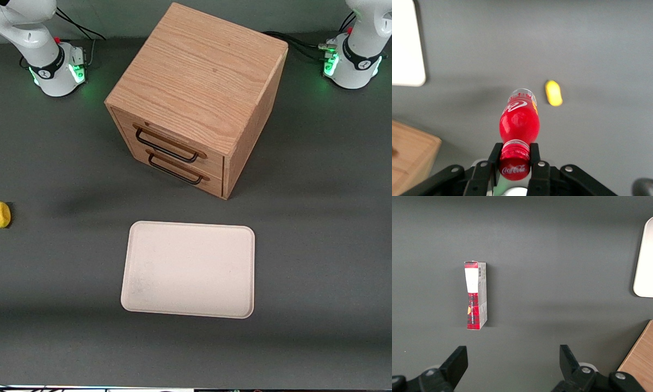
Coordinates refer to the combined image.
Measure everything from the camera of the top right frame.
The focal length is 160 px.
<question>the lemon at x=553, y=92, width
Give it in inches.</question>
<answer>2.0 in.</answer>
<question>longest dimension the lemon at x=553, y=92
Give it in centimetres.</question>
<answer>8.7 cm.</answer>
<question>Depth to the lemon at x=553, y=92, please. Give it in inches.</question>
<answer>19.7 in.</answer>
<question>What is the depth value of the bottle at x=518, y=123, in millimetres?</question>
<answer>169 mm.</answer>
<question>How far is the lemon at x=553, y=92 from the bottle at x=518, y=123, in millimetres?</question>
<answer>348 mm.</answer>
